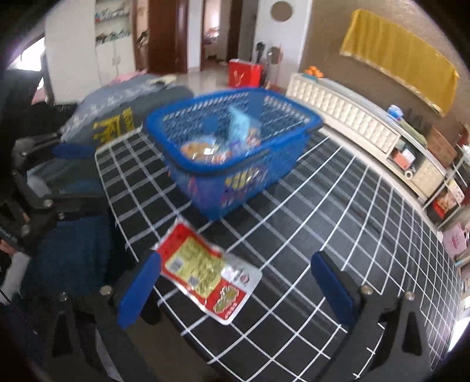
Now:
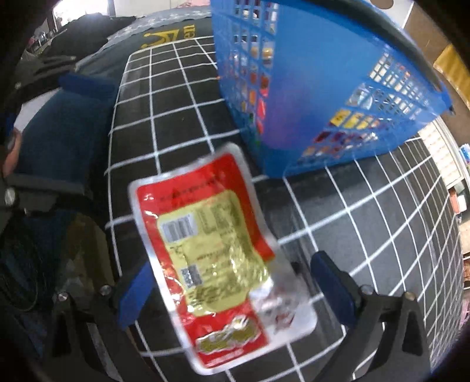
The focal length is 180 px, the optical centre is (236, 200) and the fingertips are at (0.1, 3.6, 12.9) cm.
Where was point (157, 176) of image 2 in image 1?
[159, 241]
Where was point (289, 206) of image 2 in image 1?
[228, 231]
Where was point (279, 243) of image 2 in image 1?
[228, 250]
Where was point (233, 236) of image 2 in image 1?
[200, 255]
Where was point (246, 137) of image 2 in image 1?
[194, 205]
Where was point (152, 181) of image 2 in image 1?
[156, 246]
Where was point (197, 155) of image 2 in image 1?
[167, 228]
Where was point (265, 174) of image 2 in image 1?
[211, 220]
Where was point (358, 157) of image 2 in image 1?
[264, 187]
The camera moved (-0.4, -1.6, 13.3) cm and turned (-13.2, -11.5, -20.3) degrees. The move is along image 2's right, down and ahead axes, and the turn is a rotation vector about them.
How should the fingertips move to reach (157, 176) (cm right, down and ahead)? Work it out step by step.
Same point in image 1: (159, 241)
Lens distortion: too large to triangulate
Estimated depth ~ 12.4 cm
Right of the camera ~ -5.8 cm
Down from the camera ~ -1.8 cm
Offset = (right, down, depth) - fingertips = (-5.8, -1.8, 12.4) - (0.1, 3.6, 12.9) = (-5.9, -5.4, -0.5) cm
Between the fingers? no
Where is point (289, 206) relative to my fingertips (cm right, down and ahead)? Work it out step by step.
Same point in image 1: (228, 231)
Lens distortion: too large to triangulate
Estimated depth ~ 13.2 cm
Right of the camera ~ 4.1 cm
Down from the camera ~ 0.5 cm
Offset = (right, down, depth) - fingertips = (4.1, 0.5, 13.2) - (0.1, 3.6, 12.9) = (4.0, -3.1, 0.3) cm
Between the fingers? no
